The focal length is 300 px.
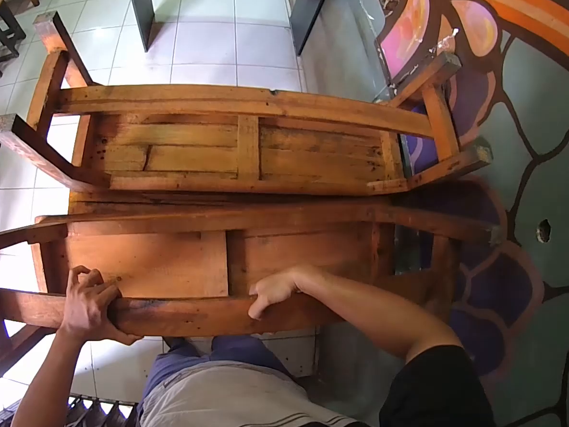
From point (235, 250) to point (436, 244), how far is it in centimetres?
46.4

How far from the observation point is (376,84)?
1004 millimetres

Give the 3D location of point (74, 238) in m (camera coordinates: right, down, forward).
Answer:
(-0.518, 0.069, 0.599)

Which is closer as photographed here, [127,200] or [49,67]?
[49,67]

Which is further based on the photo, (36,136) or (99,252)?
(99,252)

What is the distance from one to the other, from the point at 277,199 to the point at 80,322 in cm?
57.4

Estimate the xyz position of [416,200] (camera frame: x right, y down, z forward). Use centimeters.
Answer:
(42.8, -3.7, 88.6)

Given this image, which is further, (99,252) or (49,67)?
(99,252)

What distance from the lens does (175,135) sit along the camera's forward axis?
30.57 inches

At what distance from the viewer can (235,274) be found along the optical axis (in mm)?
731

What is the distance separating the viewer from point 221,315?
46.0 centimetres

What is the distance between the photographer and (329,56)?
1414 millimetres

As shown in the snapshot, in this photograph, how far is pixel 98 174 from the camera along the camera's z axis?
627mm

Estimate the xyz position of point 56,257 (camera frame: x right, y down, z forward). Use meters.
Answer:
(-0.595, 0.126, 0.604)

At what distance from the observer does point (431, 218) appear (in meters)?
0.59

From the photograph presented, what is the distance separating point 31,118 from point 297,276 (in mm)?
582

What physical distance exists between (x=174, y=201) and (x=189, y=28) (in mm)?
1557

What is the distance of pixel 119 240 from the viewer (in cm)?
63.0

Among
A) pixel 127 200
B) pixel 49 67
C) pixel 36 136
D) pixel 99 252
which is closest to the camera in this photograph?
pixel 36 136

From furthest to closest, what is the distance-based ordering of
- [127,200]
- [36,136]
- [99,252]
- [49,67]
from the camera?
[127,200]
[99,252]
[49,67]
[36,136]

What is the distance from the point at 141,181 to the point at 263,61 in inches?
57.01

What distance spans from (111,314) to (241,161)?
52.5 centimetres

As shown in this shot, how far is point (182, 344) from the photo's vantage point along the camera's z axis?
50.71 inches
